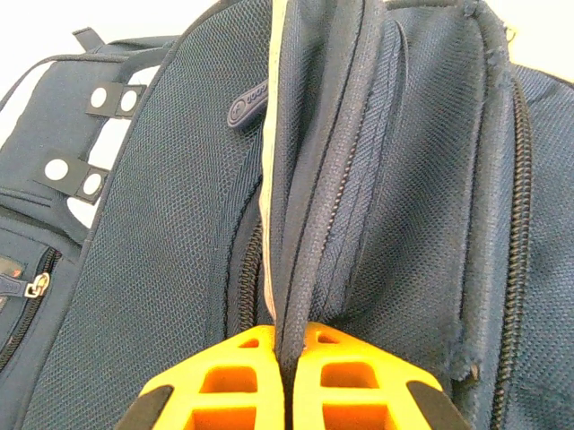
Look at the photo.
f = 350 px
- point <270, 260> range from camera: 90 mm
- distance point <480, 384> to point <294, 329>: 43 mm
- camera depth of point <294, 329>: 74 mm
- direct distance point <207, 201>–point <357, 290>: 57 mm
